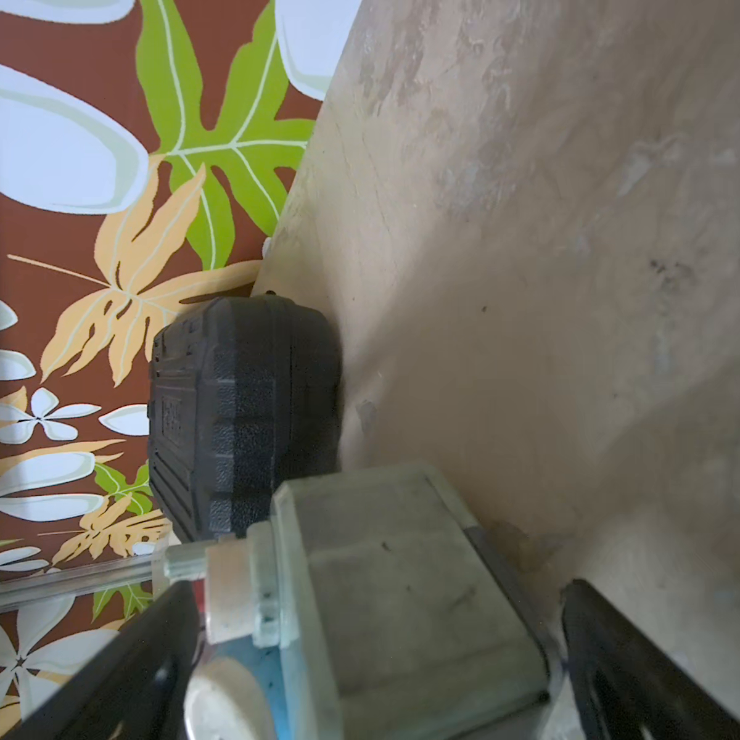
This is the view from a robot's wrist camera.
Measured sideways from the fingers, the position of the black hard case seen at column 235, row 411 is 6.7 centimetres left.
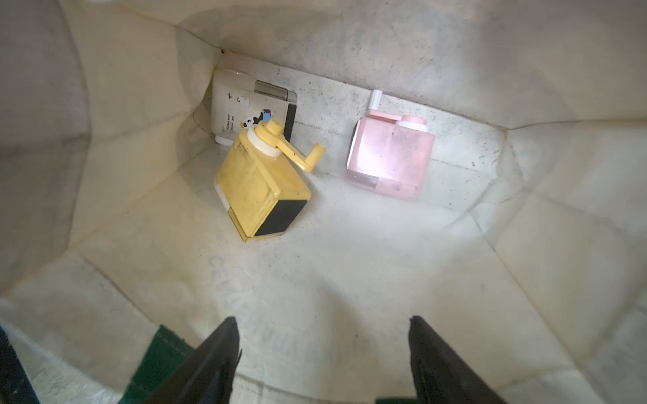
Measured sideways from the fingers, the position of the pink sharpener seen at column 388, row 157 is 6.4 centimetres right.
